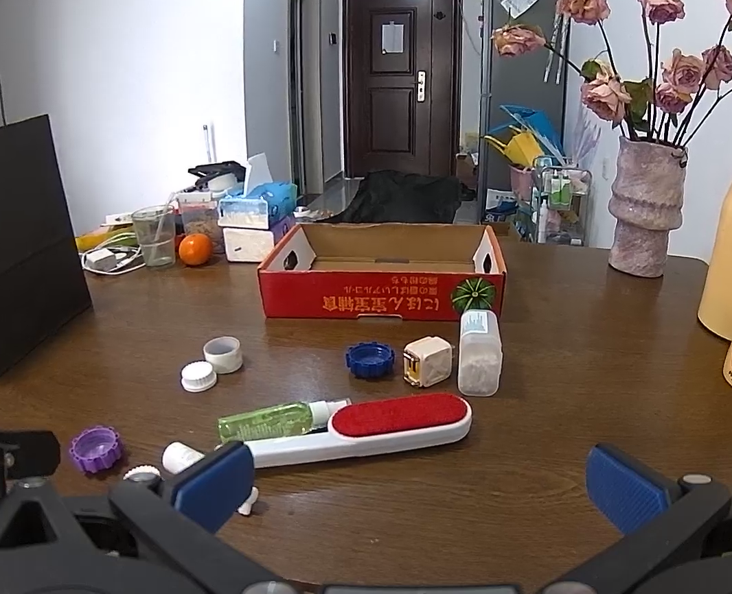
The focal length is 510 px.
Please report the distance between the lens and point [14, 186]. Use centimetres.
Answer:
Close to 60.9 centimetres.
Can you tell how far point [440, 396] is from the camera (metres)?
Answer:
Around 0.475 metres.
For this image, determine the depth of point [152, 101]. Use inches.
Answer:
121.1 inches.
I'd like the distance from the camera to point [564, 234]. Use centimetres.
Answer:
Its depth is about 234.2 centimetres.
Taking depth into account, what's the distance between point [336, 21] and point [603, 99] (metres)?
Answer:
That's roughly 4.651 metres.
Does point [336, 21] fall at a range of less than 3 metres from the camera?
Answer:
no
